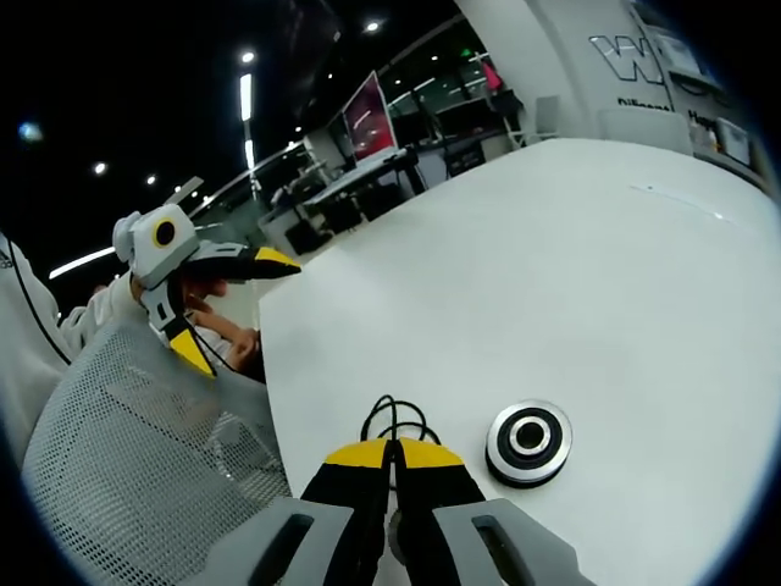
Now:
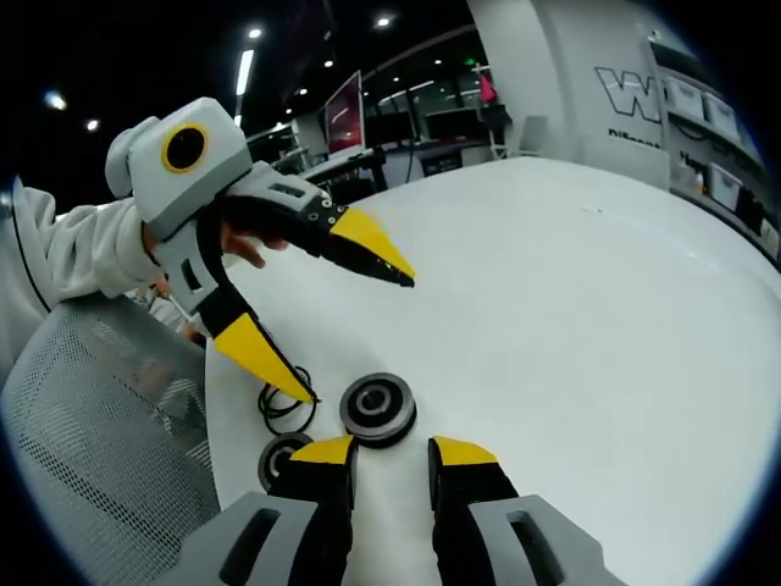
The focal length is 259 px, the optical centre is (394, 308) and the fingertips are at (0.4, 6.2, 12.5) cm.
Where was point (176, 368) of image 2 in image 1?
[221, 404]
